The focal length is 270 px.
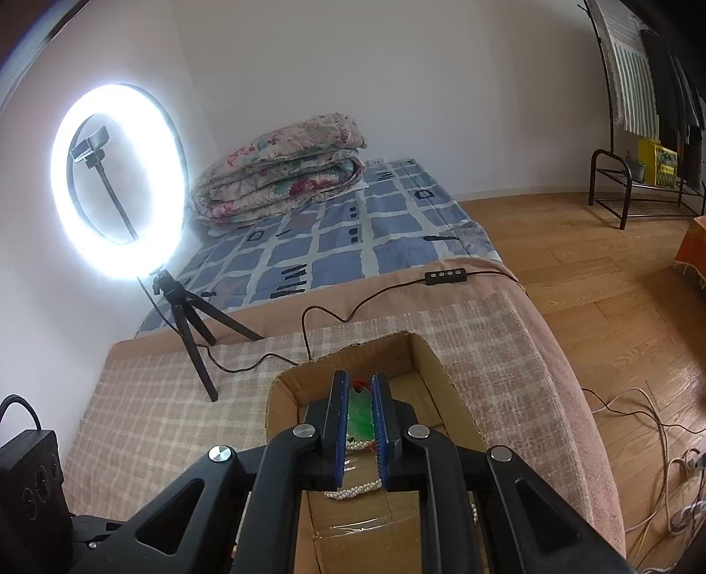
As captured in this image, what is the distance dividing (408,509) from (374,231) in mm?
602

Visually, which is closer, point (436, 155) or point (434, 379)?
point (434, 379)

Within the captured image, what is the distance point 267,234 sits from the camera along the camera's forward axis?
0.858 m

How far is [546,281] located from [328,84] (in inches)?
52.38

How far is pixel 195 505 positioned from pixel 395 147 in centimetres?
152.3

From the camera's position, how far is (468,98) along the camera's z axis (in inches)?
40.10

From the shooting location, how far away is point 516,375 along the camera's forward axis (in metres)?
0.261

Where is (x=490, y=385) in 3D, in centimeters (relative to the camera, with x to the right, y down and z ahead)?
(15.1, 8.7, 26.7)

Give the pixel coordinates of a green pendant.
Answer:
(359, 419)

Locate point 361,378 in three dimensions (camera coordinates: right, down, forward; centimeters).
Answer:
(0.8, 8.2, 30.7)

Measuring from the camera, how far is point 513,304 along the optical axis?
34.3cm

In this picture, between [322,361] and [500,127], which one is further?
[500,127]

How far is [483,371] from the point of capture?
284 mm

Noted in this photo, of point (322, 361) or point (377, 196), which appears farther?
point (377, 196)

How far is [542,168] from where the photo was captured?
1.212m

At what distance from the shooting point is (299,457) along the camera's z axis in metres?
0.069

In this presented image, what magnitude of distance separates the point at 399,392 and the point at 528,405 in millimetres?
147

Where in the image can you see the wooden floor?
[595,273]

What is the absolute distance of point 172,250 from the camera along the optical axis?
261mm
